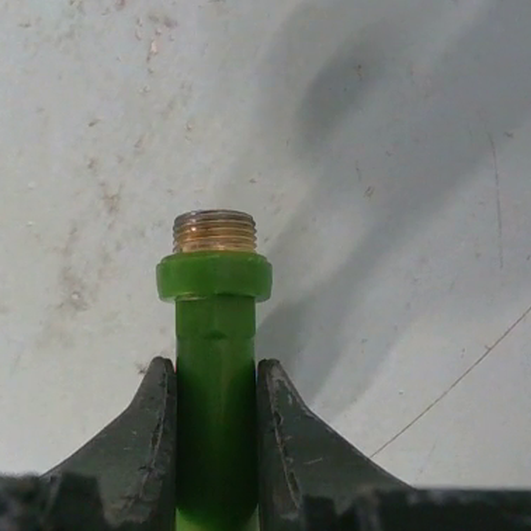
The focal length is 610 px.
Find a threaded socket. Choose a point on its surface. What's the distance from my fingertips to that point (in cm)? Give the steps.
Where the fingertips would meet: pixel (221, 374), depth ≈ 14.9 cm
Threaded socket: pixel (208, 229), depth ≈ 13.8 cm
Ahead = object depth − fingertip depth = 13.8 − 14.9 = -1.1 cm
Right of the fingertips ≈ -0.3 cm
Down from the fingertips ≈ -3.4 cm
Distance = √(ahead² + right² + down²) = √((-1.1)² + (-0.3)² + (-3.4)²) = 3.6 cm
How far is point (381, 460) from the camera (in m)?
0.195
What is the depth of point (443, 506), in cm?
3.3
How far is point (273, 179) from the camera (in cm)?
17.6
